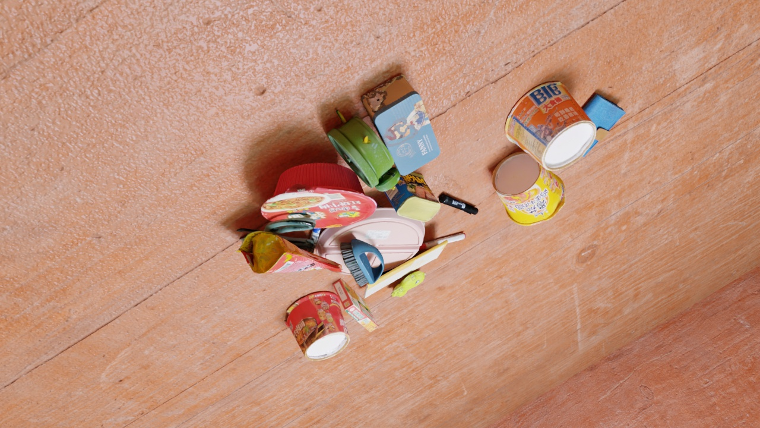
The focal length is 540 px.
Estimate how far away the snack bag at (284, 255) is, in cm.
101.2
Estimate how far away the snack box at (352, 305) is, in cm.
127.8
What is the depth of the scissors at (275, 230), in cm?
99.3
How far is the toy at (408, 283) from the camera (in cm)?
134.1
